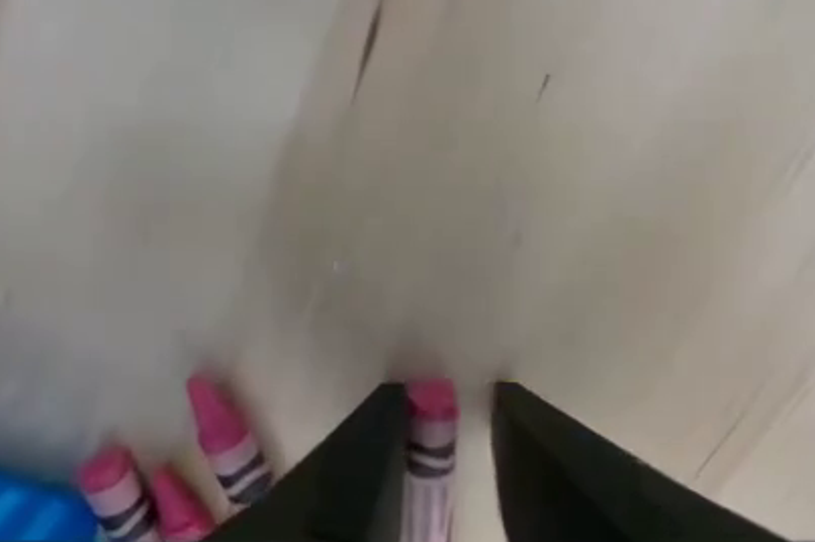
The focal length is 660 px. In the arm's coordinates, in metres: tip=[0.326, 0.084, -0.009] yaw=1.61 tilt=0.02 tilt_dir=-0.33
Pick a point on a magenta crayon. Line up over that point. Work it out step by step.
Magenta crayon: at (429, 456)
Going straight down, the gripper lands at: (456, 402)
Offset right in the image ≈ -0.004 m
Offset up in the image ≈ -0.009 m
Image right, in the arm's axes = (cos(yaw), sin(yaw)) = (cos(1.61), sin(1.61)) = (-0.039, 0.999)
Image up, in the arm's axes = (-sin(yaw), cos(yaw)) = (-0.999, -0.039)
Move = offset right * image right + offset up * image up = -0.004 * (-0.039, 0.999) + (-0.009) * (-0.999, -0.039) = (0.009, -0.004) m
Target = tip + move = (0.326, 0.084) + (0.009, -0.004) = (0.335, 0.080) m
Length of the move = sqrt(0.009^2 + (-0.004)^2) = 0.010 m
Lined up to begin with (within 0.02 m)? 0.010 < 0.02, so yes
